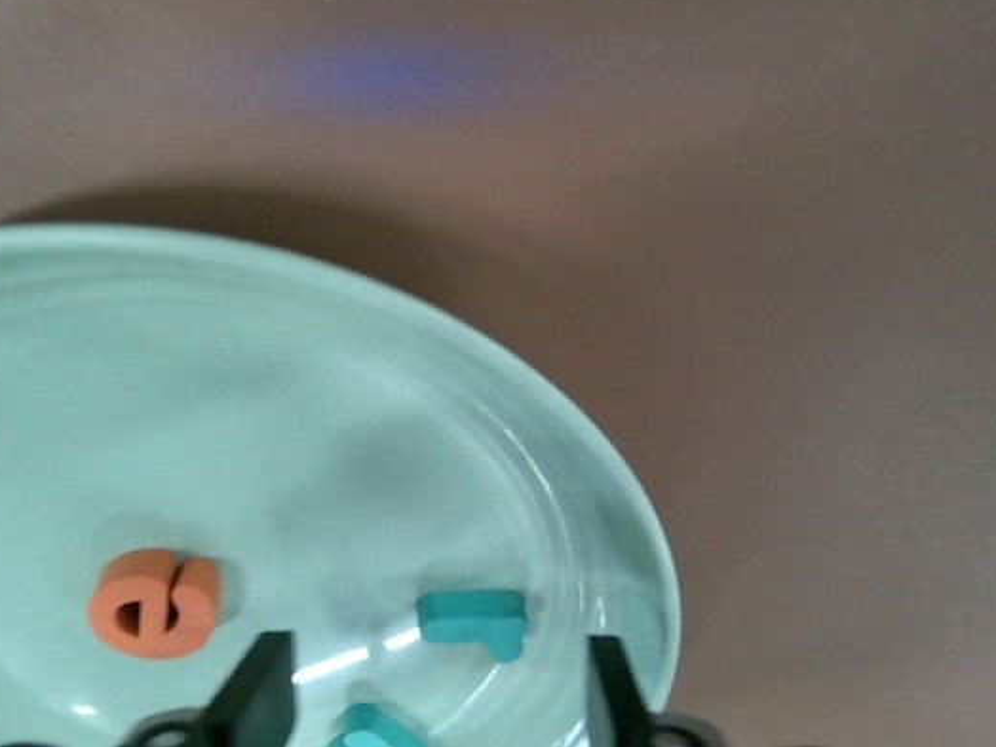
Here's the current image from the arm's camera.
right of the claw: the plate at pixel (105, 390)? No
